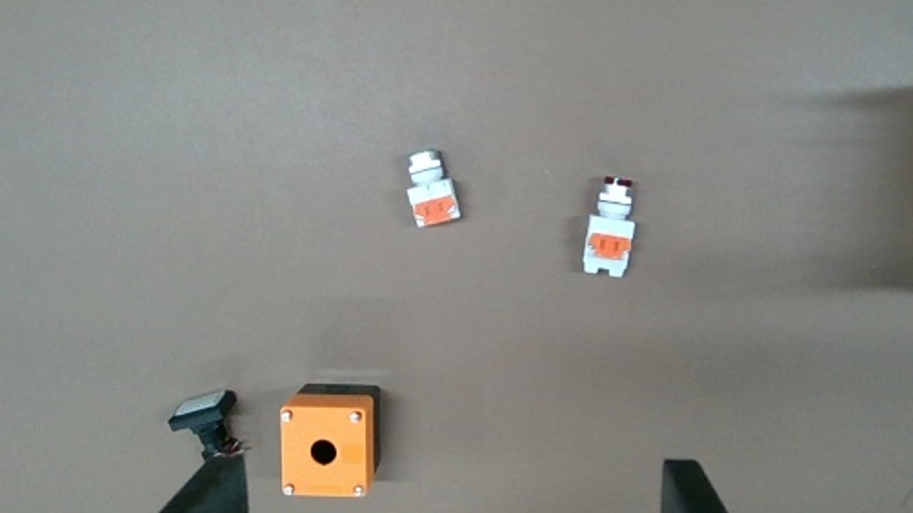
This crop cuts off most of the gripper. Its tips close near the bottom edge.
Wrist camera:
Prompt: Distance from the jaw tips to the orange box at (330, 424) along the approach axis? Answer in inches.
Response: approx. 16.0 in

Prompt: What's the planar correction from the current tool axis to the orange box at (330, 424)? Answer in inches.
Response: 5.1 in to the left, then 5.2 in down

